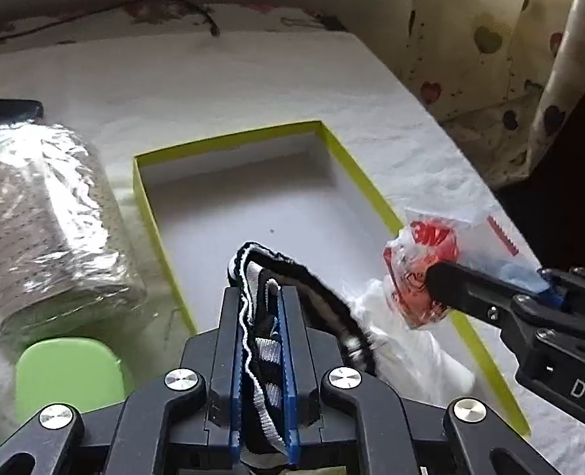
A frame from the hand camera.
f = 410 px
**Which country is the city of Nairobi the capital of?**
Nairobi is the capital of Kenya.

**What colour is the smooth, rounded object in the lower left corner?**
It is bright light green.

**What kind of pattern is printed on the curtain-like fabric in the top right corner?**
Hearts

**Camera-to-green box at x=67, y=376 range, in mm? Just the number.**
139

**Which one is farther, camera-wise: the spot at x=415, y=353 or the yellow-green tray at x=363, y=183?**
yellow-green tray

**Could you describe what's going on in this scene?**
A dark gripper is reaching over a shallow open container on a white-covered surface, with a striped item between its jaws. Some crumpled white material and a small red and clear packet are on the right, while a shiny silvery object sits on the left. Patterned fabric hangs in the background.

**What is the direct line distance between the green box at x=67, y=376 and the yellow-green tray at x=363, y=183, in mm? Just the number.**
226

